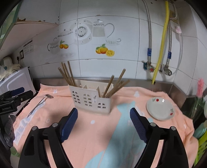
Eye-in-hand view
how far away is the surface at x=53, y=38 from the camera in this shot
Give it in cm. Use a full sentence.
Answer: The range from the camera to the surface at x=53, y=38 is 34.9cm.
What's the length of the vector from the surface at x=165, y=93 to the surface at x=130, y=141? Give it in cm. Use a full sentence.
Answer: Going straight from the surface at x=165, y=93 to the surface at x=130, y=141 covers 39.5cm.
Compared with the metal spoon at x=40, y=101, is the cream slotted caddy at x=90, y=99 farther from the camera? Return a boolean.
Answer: false
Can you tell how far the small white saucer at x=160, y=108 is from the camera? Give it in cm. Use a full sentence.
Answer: The small white saucer at x=160, y=108 lies at roughly 36.1cm from the camera.
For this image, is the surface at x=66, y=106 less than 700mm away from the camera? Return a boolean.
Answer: true
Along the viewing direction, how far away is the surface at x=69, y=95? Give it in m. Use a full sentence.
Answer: From the lens, the surface at x=69, y=95 is about 0.476m away.
